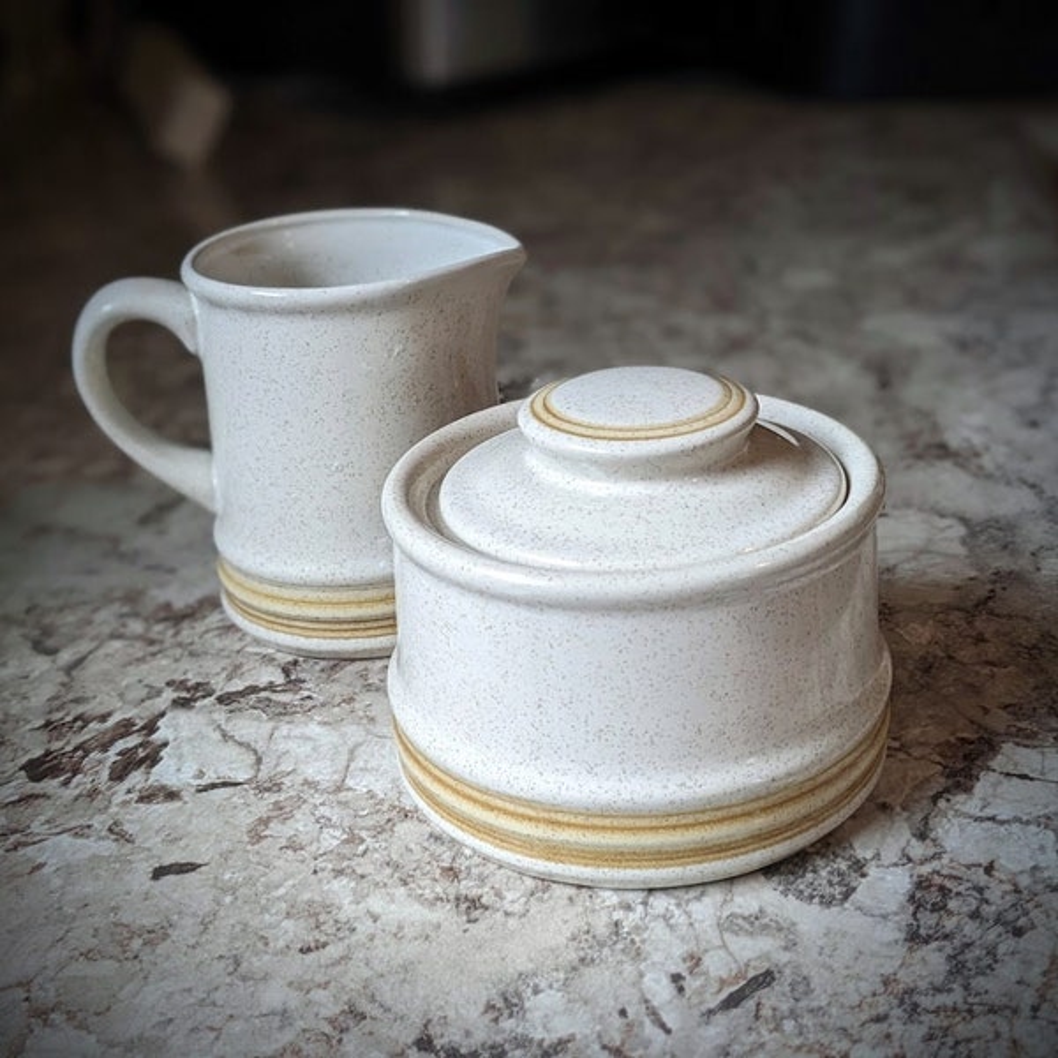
* **camera depth of the sugar bowl near column 637, row 628:** 47 centimeters
* **the ceramic lid near column 637, row 476 z-depth:** 50 centimeters
* **distance camera to the spot at pixel column 177, row 762:** 56 centimeters
* **the sugar bowl near column 637, row 628 ↔ the ceramic lid near column 637, row 476 distance:** 4 centimeters
* **depth of the spot at pixel column 355, row 307:** 55 centimeters
